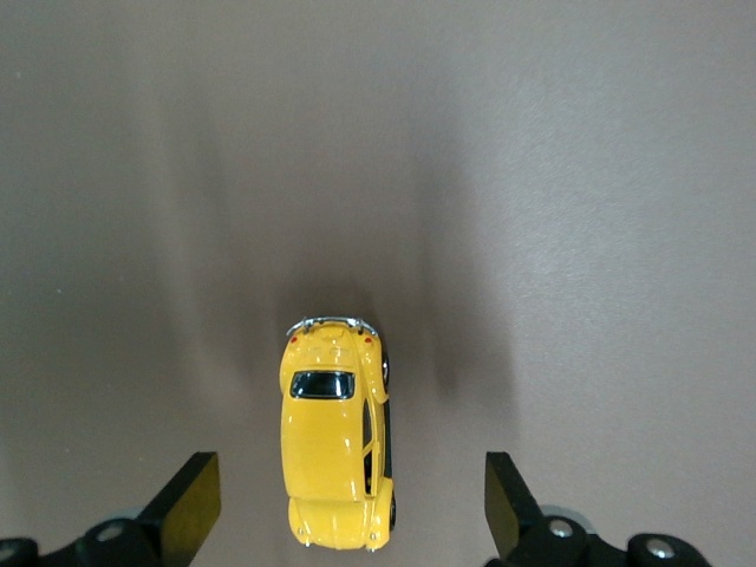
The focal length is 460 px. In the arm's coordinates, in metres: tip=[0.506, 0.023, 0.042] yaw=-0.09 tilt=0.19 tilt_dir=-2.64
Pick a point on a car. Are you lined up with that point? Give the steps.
Car: at (333, 438)
Spot straight below the gripper: (362, 437)
Offset right in the picture ~ -0.011 m
Offset up in the picture ~ 0.000 m
Picture right, in the arm's axes = (cos(yaw), sin(yaw)) = (cos(-0.09), sin(-0.09)) = (0.996, -0.090)
Picture up, in the arm's axes = (-sin(yaw), cos(yaw)) = (0.090, 0.996)
Move = offset right * picture right + offset up * picture up = -0.011 * (0.996, -0.090) + 0.000 * (0.090, 0.996) = (-0.011, 0.001) m
Target = tip + move = (0.506, 0.023) + (-0.011, 0.001) = (0.495, 0.024) m
Distance to move = sqrt((-0.011)**2 + 0.001**2) = 0.011 m
Lined up (within 0.02 m)? 0.011 < 0.02, so yes
